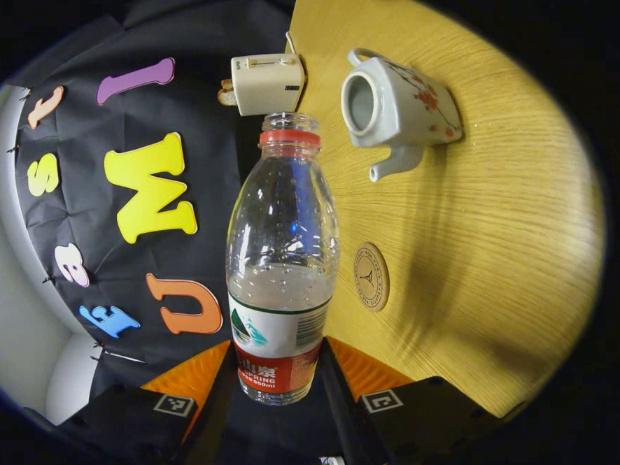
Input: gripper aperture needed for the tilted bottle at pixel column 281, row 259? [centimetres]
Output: 5.3 cm or so.
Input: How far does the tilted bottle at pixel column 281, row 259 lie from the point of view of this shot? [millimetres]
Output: It's about 96 mm away.
